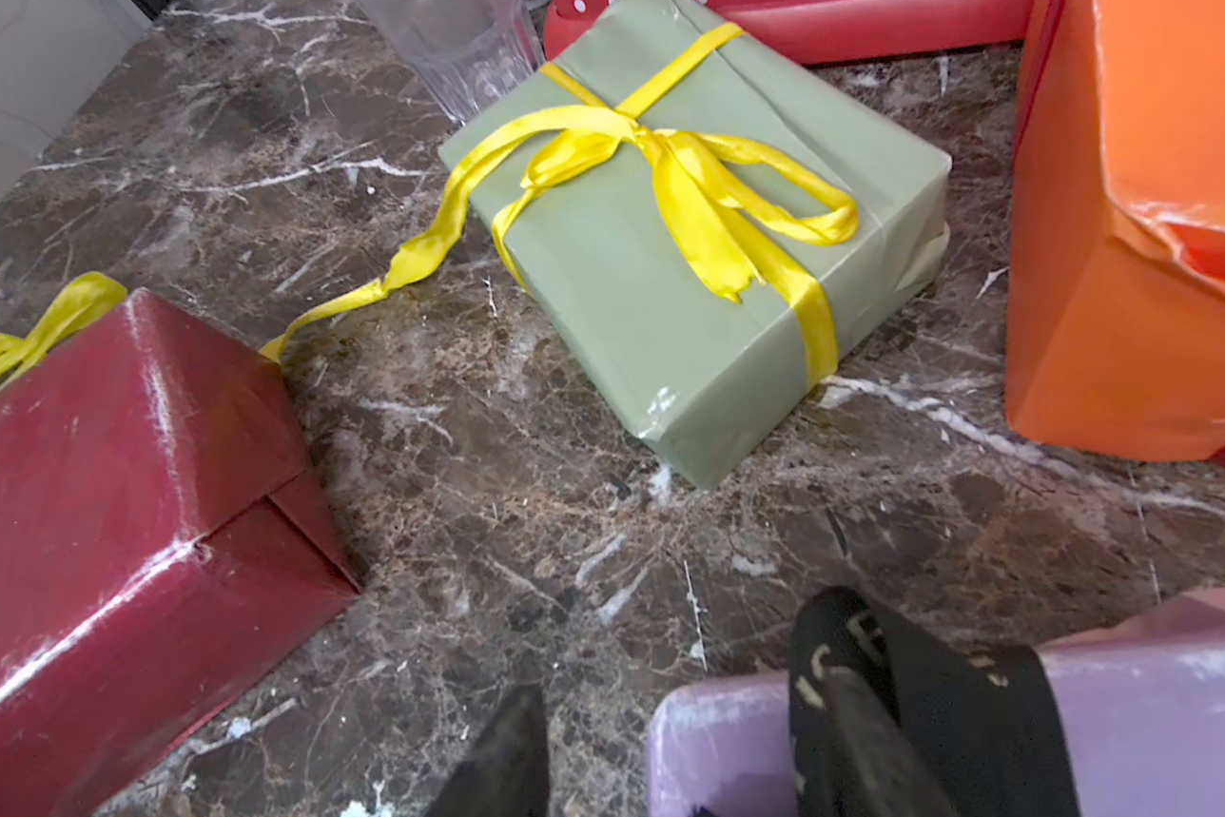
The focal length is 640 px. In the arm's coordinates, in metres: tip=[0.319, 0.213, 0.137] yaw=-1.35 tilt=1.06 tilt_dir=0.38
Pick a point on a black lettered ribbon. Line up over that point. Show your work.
Black lettered ribbon: pixel (990, 730)
Going straight down, the gripper lands at: (740, 734)
Gap right in the picture ≈ 0.047 m
Gap up in the picture ≈ 0.000 m
Picture right, in the arm's axes = (cos(yaw), sin(yaw)) = (cos(-1.35), sin(-1.35)) = (0.219, -0.976)
Picture up, in the arm's axes = (-sin(yaw), cos(yaw)) = (0.976, 0.219)
Move = gap right × picture right + gap up × picture up = 0.047 × (0.219, -0.976) + 0.000 × (0.976, 0.219) = (0.010, -0.046) m
Goal = tip + move = (0.319, 0.213) + (0.010, -0.046) = (0.329, 0.167) m
Length of the move = √(0.010² + (-0.046)²) = 0.047 m
Already lined up (within 0.02 m)? 0.047 ≥ 0.02, so no
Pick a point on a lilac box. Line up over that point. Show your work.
Lilac box: pixel (1207, 749)
Going straight down, the gripper lands at: (740, 734)
Gap right in the picture ≈ 0.084 m
Gap up in the picture ≈ -0.002 m
Picture right, in the arm's axes = (cos(yaw), sin(yaw)) = (cos(-1.35), sin(-1.35)) = (0.219, -0.976)
Picture up, in the arm's axes = (-sin(yaw), cos(yaw)) = (0.976, 0.219)
Move = gap right × picture right + gap up × picture up = 0.084 × (0.219, -0.976) + (-0.002) × (0.976, 0.219) = (0.016, -0.082) m
Goal = tip + move = (0.319, 0.213) + (0.016, -0.082) = (0.335, 0.131) m
Length of the move = √(0.016² + (-0.082)²) = 0.084 m
Already lined up (within 0.02 m)? 0.084 ≥ 0.02, so no
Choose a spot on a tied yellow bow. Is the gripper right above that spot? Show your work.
Tied yellow bow: pixel (684, 177)
Going straight down, the gripper lands at: (740, 734)
Gap right in the picture ≈ -0.014 m
Gap up in the picture ≈ 0.154 m
Picture right, in the arm's axes = (cos(yaw), sin(yaw)) = (cos(-1.35), sin(-1.35)) = (0.219, -0.976)
Picture up, in the arm's axes = (-sin(yaw), cos(yaw)) = (0.976, 0.219)
Move = gap right × picture right + gap up × picture up = -0.014 × (0.219, -0.976) + 0.154 × (0.976, 0.219) = (0.147, 0.047) m
Goal = tip + move = (0.319, 0.213) + (0.147, 0.047) = (0.466, 0.260) m
Length of the move = √(0.147² + 0.047²) = 0.154 m
Lined up (within 0.02 m)? 0.154 ≥ 0.02, so no
